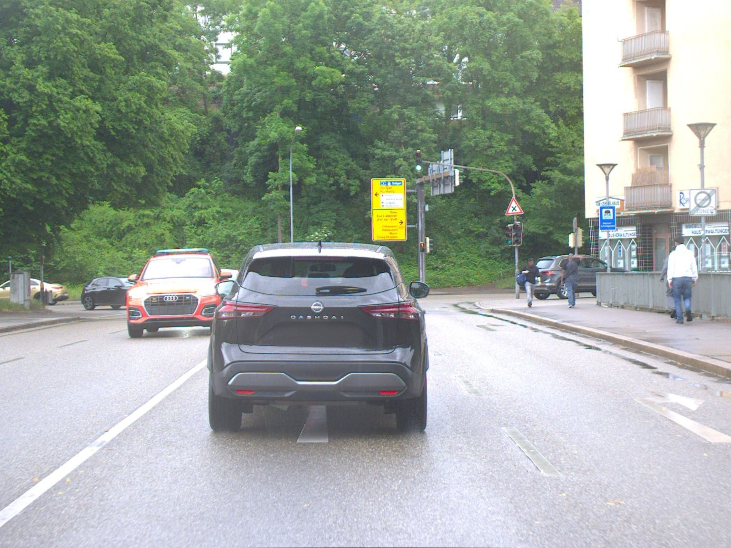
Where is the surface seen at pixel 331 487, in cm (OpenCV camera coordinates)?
(-22, 136, 1008)

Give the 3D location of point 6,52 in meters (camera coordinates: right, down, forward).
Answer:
(-12.40, -7.60, 54.10)

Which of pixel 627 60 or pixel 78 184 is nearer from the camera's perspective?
pixel 78 184

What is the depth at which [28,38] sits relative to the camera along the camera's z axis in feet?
186

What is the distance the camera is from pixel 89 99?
2086 inches

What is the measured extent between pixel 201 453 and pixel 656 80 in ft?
169

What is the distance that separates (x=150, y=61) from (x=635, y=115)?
63.2ft

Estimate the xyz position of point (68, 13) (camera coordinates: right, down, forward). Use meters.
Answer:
(-10.11, -8.80, 53.21)

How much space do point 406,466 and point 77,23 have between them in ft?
146

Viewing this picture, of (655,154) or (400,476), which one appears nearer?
(400,476)

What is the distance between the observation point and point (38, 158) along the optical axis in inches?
2080

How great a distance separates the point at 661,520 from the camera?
8.92m

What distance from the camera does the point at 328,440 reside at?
12.4 meters

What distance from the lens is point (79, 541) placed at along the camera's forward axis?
810 centimetres

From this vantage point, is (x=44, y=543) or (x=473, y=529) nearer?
(x=44, y=543)

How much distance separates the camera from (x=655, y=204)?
196 ft

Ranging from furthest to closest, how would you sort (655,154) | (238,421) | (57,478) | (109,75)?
(655,154)
(109,75)
(238,421)
(57,478)

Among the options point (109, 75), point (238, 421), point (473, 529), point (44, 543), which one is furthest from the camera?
point (109, 75)

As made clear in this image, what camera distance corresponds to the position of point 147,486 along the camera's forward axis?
33.9 feet

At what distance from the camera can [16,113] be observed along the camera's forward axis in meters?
52.5

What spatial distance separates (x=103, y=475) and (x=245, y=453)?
1.60 meters

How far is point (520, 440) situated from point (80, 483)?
153 inches

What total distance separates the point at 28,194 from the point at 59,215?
141 centimetres
